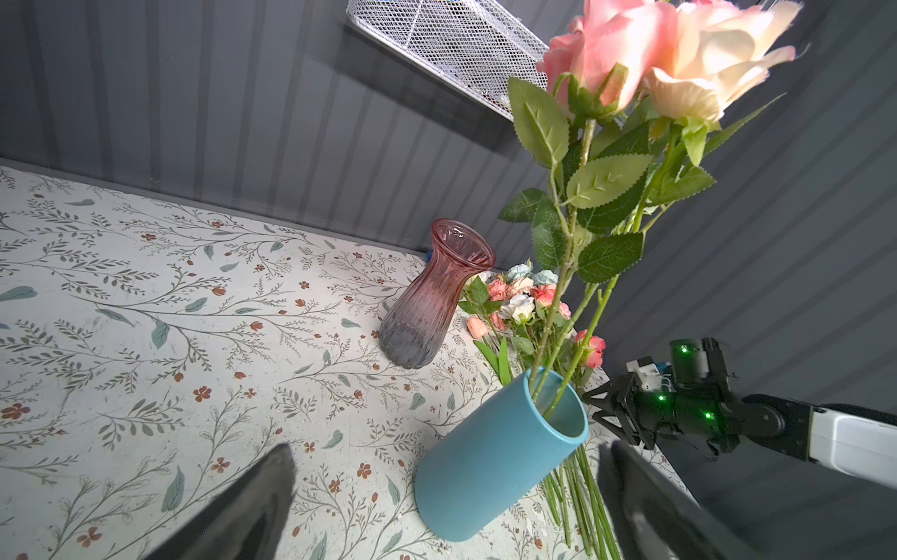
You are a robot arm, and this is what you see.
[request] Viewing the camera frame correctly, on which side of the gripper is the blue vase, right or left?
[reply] Right.
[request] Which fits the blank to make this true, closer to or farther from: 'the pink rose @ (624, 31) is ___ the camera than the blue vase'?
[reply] Closer to.
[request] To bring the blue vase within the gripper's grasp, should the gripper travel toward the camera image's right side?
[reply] Yes.
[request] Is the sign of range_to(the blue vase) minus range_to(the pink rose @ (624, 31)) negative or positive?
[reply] Positive.
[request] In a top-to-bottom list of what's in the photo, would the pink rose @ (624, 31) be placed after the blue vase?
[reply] No.
